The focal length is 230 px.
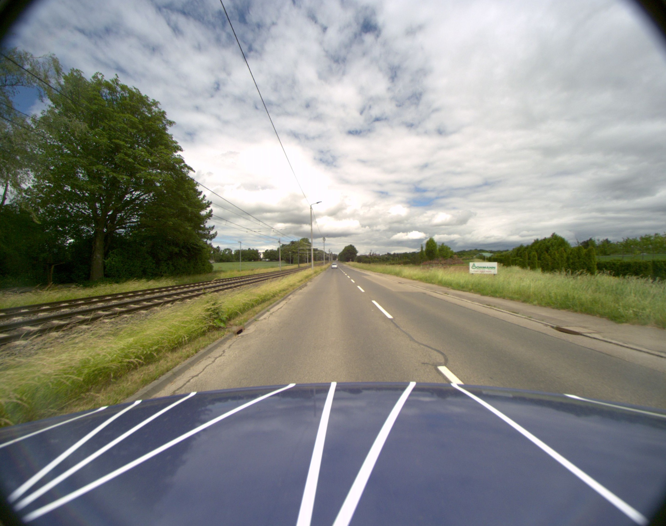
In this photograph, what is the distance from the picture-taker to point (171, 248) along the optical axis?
89.9 ft

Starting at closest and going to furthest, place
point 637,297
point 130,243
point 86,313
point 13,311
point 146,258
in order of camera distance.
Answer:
point 637,297, point 86,313, point 13,311, point 130,243, point 146,258

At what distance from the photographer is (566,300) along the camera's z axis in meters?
7.37

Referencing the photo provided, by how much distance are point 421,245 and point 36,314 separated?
149 ft

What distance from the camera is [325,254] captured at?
6158 cm

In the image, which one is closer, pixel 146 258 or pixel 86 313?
pixel 86 313

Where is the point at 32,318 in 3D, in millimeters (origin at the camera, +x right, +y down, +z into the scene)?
(-10455, 1844, 8105)

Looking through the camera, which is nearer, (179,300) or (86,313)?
(86,313)

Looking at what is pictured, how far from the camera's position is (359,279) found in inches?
875

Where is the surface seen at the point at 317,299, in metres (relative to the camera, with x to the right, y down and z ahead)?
(-0.77, 1.58, 10.80)

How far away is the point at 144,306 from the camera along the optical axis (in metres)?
10.3

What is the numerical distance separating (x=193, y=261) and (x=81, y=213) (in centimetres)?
1393

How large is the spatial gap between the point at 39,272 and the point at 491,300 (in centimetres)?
2978

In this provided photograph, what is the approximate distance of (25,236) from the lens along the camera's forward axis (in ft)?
53.6

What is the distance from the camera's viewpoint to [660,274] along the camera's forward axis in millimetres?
11426

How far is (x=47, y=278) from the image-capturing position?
17977 mm

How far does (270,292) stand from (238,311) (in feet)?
7.88

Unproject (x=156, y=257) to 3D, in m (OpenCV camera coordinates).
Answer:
(-20.47, -0.91, 26.90)

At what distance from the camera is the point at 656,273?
11.5m

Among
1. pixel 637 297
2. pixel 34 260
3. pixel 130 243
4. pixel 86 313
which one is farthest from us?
pixel 130 243

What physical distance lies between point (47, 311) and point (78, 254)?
17381 mm

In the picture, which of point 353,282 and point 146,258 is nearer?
point 353,282

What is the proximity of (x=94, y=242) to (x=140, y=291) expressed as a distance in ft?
30.3
